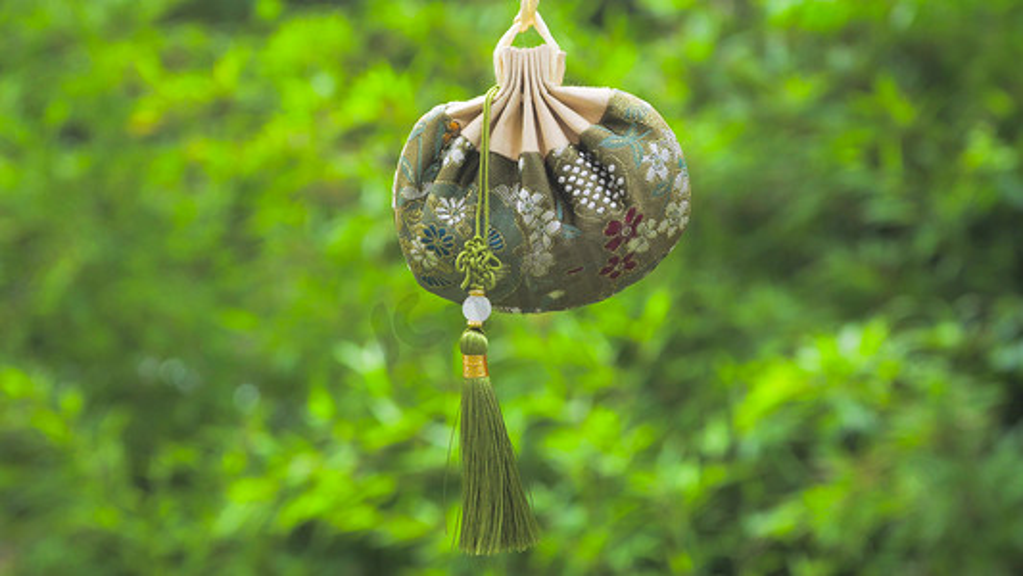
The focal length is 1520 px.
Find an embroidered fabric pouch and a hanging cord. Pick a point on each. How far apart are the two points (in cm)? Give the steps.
Embroidered fabric pouch: at (544, 189), depth ≈ 52.8 cm
Hanging cord: at (478, 242), depth ≈ 52.1 cm
Offset across the image ≈ 2.9 cm
Depth offset = 52.8 - 52.1 = 0.7 cm
Total distance = √(offset across the image² + depth offset²) = √(2.9² + 0.7²) = 3.0 cm
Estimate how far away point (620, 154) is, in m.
0.534
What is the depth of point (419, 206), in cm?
54.3
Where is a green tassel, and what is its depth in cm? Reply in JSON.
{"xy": [488, 465], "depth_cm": 54.1}
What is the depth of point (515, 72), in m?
0.533
